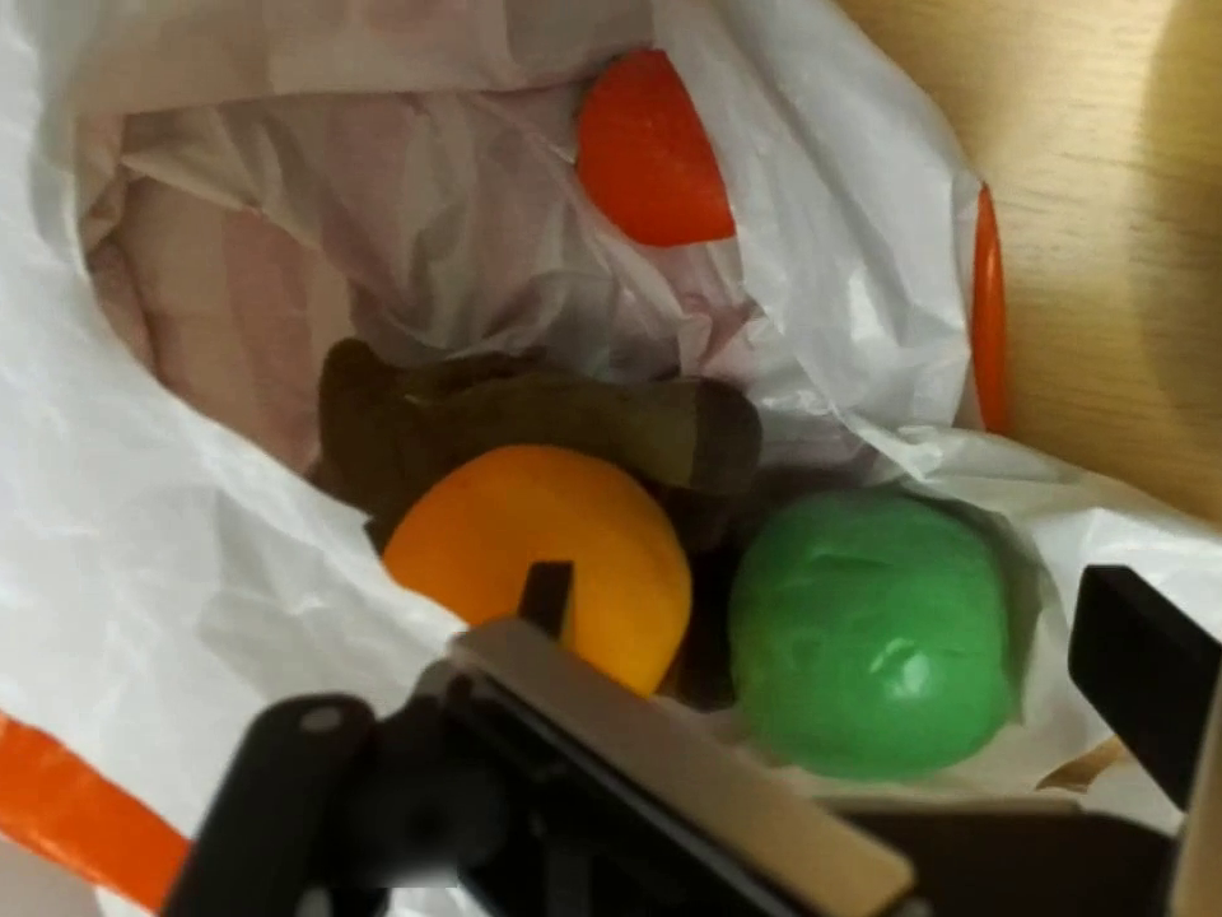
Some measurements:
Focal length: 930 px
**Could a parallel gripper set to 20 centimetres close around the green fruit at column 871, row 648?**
yes

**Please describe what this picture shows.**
The picture shows a gripper over an open white plastic bag with orange-red markings, which holds a round orange object, a round green object and a brown item that resembles a soft toy.

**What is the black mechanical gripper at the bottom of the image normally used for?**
It is normally used for grasping and moving objects.

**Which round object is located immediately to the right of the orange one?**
The green round object.

